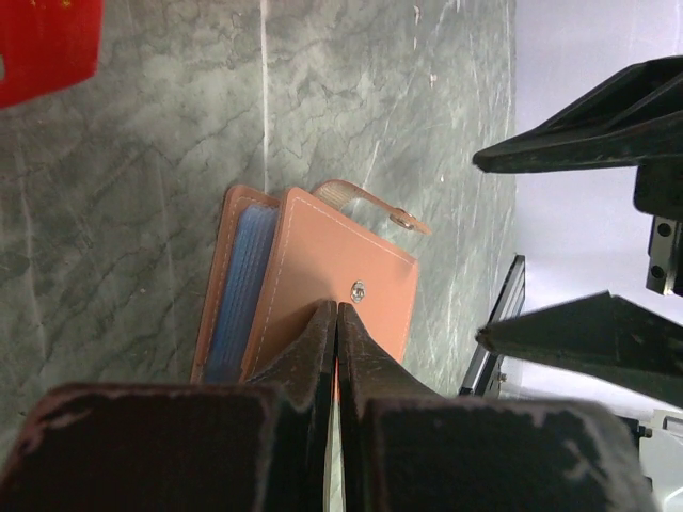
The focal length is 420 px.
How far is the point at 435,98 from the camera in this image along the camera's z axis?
0.275m

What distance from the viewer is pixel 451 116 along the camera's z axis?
304 mm

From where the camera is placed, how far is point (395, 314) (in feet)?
0.638

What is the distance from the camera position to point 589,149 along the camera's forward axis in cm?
12.7

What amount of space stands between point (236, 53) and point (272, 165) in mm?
38

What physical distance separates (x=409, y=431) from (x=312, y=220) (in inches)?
4.26

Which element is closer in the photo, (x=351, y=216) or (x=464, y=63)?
(x=351, y=216)

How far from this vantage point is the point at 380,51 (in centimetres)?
20.7

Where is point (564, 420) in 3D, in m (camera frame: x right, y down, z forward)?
(0.019, 0.014, 0.035)

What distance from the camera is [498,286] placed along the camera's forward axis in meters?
0.508

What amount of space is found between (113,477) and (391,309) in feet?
0.536

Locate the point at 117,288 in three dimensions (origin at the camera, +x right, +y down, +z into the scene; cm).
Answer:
(-5.7, 0.8, 10.7)

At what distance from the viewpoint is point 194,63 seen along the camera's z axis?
0.391ft

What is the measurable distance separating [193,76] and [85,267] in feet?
0.200

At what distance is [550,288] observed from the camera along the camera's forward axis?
0.641 metres

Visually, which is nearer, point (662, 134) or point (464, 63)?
point (662, 134)

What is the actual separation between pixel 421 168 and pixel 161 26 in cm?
18.5

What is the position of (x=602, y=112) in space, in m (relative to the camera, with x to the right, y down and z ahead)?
(0.098, -0.055, 0.154)

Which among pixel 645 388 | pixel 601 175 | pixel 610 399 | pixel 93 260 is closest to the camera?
pixel 93 260

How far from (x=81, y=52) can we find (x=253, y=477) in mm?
65

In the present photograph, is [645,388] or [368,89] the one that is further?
[368,89]

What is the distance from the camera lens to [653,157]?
12.1cm

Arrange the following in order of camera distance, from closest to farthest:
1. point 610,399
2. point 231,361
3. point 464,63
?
point 231,361 < point 464,63 < point 610,399
